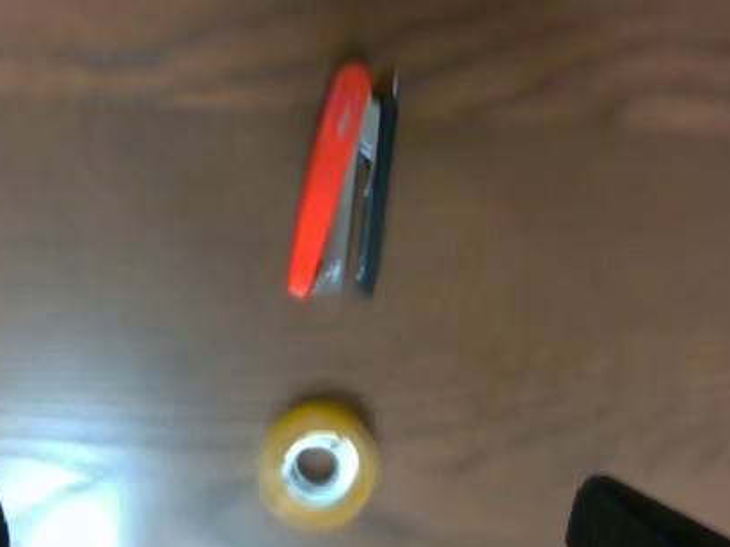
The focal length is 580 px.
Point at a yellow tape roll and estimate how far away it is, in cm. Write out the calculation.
Location: (317, 503)
Endpoints: (317, 402), (317, 530)
Apparent size = 530 - 402 = 128 px
Actual size ~ 6.2 cm
Depth = focal length * actual size / apparent size = 580 * 6.2 / 128 = 28.1 cm
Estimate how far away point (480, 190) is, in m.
0.282
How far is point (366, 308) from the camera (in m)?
0.284
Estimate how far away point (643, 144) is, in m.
0.286
